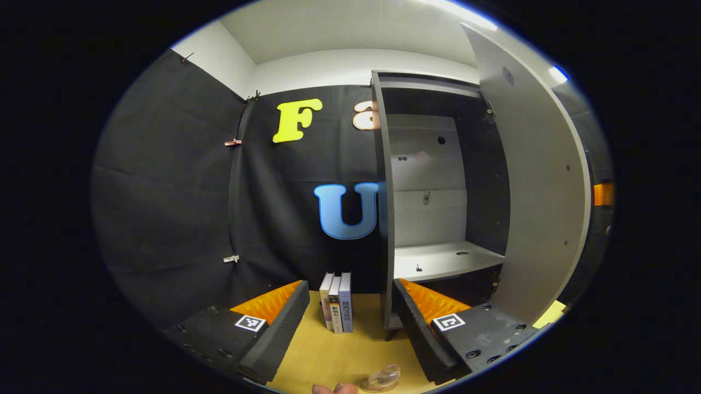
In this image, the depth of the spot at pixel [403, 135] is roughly 63.5 centimetres.
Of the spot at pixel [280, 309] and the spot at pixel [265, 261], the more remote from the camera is the spot at pixel [265, 261].
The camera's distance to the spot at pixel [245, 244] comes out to 80.3 centimetres.
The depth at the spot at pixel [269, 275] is 80.6 centimetres.
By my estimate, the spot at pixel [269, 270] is 80.7 centimetres from the camera.
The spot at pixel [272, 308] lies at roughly 9.1 centimetres from the camera.
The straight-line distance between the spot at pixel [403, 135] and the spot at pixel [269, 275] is 102.1 centimetres.
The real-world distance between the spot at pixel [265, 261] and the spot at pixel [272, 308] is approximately 87.2 centimetres.
